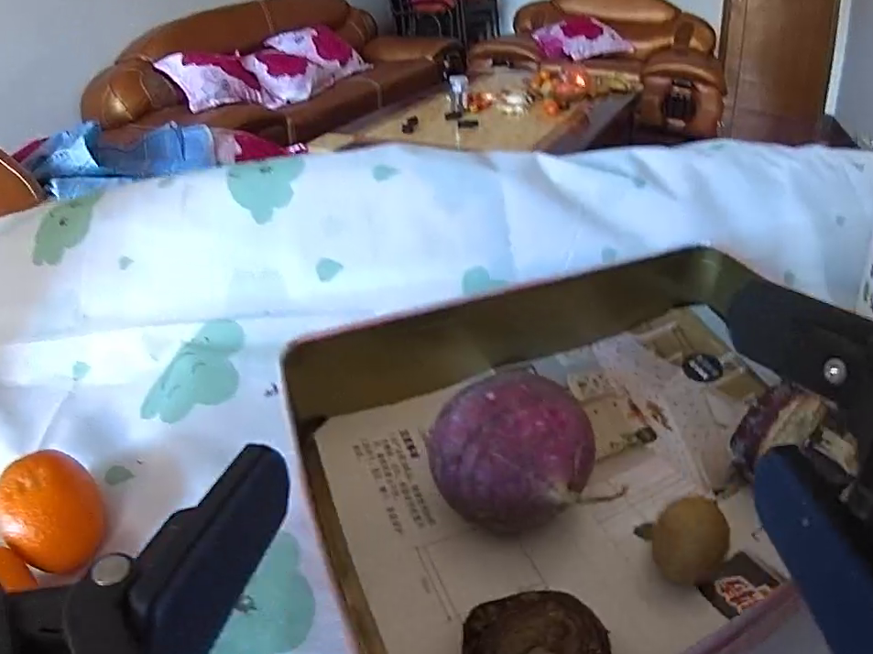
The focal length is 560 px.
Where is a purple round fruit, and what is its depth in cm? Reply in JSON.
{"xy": [512, 446], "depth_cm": 15.4}
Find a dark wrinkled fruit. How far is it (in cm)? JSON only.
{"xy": [537, 653], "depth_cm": 11.3}
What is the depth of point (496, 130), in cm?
161.9
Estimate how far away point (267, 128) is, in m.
1.96
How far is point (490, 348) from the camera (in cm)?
23.2
